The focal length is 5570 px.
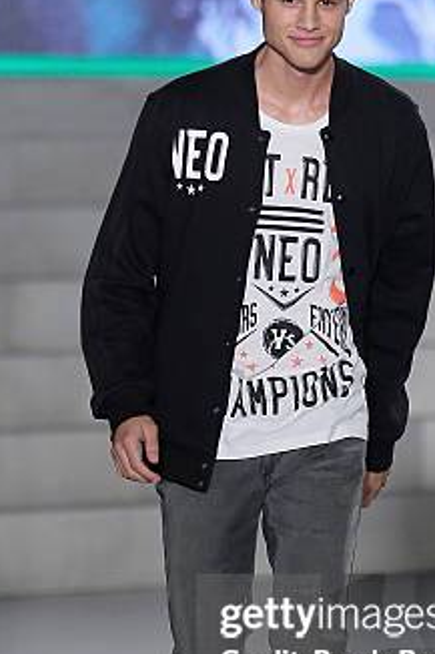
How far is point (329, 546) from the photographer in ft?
23.4

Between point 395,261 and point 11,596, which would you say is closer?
point 395,261

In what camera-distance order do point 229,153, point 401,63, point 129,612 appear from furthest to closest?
point 401,63 → point 129,612 → point 229,153

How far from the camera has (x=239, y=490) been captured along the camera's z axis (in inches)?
282

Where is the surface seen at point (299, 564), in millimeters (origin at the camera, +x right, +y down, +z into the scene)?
(105, 305, 7142)

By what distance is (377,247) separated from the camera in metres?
7.22

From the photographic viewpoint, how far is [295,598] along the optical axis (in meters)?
7.15

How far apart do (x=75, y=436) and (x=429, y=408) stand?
1233mm

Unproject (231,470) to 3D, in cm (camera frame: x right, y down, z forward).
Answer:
(2, 18, 713)

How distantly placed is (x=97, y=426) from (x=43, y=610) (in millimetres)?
1270

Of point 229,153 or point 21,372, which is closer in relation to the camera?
point 229,153

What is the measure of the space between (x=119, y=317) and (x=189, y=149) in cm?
24

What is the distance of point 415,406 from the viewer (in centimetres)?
1578

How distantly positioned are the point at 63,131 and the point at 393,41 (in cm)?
270

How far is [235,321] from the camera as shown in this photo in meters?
7.06

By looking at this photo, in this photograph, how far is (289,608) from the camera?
280 inches

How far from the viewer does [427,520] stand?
15.2m

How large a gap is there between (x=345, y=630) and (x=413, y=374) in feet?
28.1

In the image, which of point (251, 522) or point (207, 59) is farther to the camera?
point (207, 59)

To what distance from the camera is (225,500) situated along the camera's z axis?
7.16 metres

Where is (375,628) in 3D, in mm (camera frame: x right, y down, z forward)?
(255, 486, 8968)

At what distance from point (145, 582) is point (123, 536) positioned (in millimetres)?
160

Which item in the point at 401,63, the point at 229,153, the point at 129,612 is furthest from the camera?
the point at 401,63
